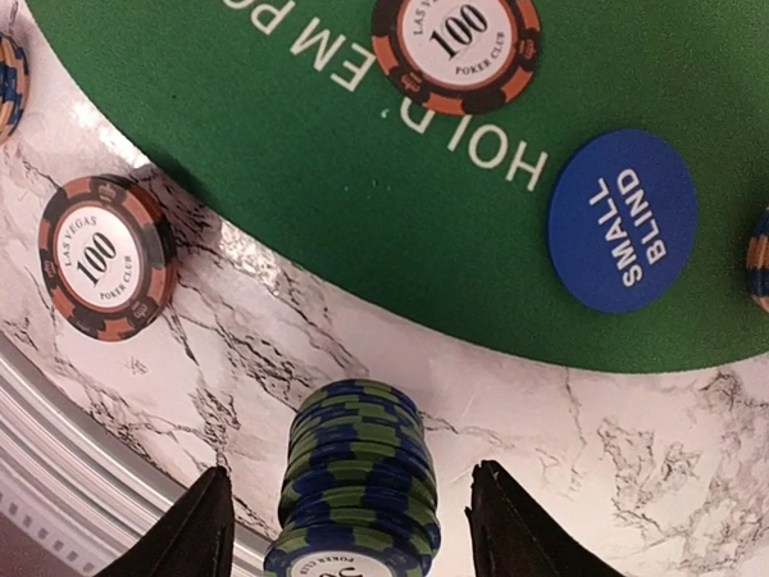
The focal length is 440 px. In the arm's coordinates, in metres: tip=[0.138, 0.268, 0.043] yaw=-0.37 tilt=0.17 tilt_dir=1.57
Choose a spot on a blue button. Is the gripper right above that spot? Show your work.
Blue button: at (622, 225)
Spot straight below the gripper: (353, 490)
Offset right in the picture ≈ 0.068 m
Offset up in the picture ≈ 0.059 m
Picture right, in the arm's axes = (cos(yaw), sin(yaw)) = (cos(-0.37), sin(-0.37)) = (0.932, -0.362)
Picture up, in the arm's axes = (-sin(yaw), cos(yaw)) = (0.362, 0.932)
Move = offset right × picture right + offset up × picture up = 0.068 × (0.932, -0.362) + 0.059 × (0.362, 0.932) = (0.085, 0.030) m
New position = tip + move = (0.138, 0.268) + (0.085, 0.030) = (0.223, 0.298) m
Length of the move = √(0.085² + 0.030²) = 0.090 m
Lined up (within 0.02 m)? 0.090 ≥ 0.02, so no
